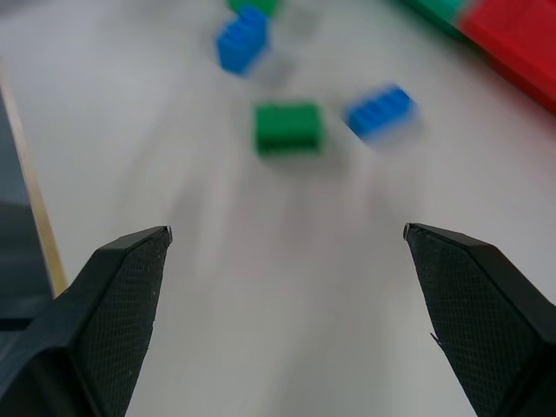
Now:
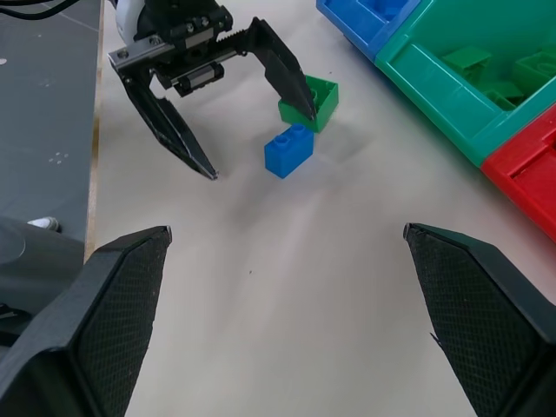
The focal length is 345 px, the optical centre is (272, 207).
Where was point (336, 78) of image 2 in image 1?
out of view
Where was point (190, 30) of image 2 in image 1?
out of view
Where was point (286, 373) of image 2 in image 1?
[290, 273]
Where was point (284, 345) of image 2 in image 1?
[281, 247]
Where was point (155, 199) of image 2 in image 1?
[97, 127]
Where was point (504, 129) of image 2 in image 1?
out of view
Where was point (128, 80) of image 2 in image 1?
out of view
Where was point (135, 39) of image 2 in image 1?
out of view
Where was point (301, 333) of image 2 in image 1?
[296, 232]
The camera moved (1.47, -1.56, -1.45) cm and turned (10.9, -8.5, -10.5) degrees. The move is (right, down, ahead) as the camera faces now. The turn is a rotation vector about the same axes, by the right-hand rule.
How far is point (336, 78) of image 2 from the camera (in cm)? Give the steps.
In image 1: out of view, so can't triangulate
Depth ≈ 30.8 cm
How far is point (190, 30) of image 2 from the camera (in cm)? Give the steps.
In image 1: out of view, so can't triangulate
Depth ≈ 19.5 cm
